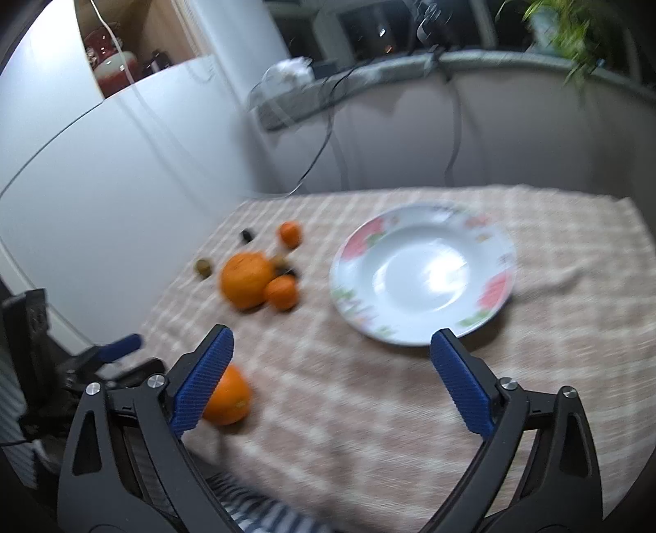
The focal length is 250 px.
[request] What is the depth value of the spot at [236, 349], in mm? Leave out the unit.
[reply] 264
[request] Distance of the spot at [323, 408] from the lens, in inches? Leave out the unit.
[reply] 7.3
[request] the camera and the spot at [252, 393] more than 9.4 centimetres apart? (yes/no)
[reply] Yes.
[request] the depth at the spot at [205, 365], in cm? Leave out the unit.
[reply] 8.1
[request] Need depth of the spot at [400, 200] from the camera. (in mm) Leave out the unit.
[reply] 364
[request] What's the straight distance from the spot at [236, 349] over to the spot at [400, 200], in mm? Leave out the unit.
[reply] 306
